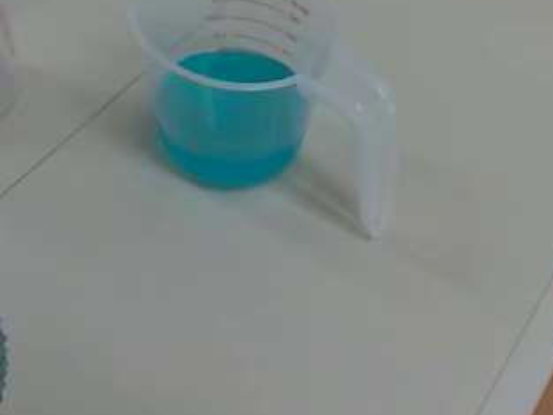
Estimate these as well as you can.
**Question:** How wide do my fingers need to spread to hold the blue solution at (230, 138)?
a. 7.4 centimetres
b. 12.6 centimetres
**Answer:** a.

